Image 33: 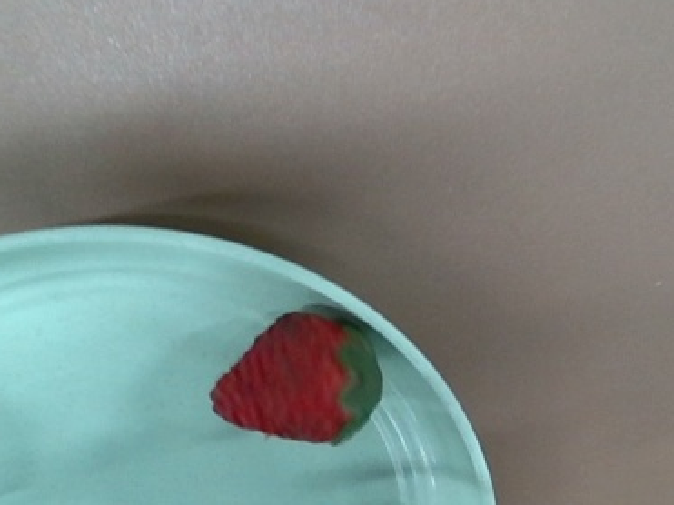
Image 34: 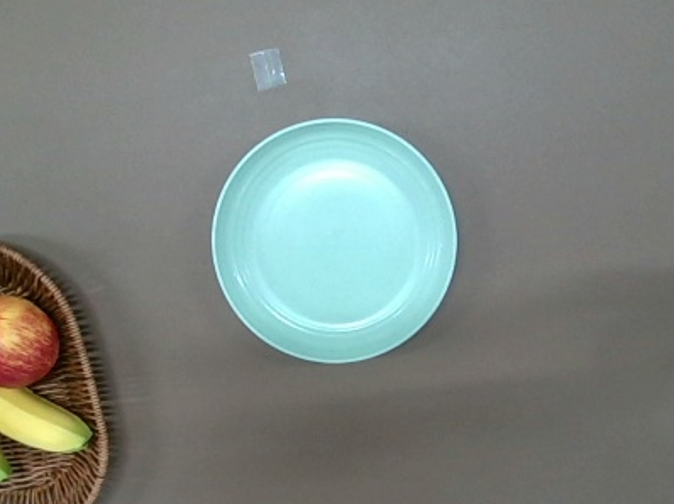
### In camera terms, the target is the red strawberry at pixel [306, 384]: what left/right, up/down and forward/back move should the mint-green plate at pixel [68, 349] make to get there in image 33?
Right by 2.4 inches, then down by 0.3 inches, then back by 0.5 inches

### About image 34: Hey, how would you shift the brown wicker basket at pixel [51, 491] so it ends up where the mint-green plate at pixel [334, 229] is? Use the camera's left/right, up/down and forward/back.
Right by 10.1 inches, then up by 9.1 inches, then back by 1.9 inches

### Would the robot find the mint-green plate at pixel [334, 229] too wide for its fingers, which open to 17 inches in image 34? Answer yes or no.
No

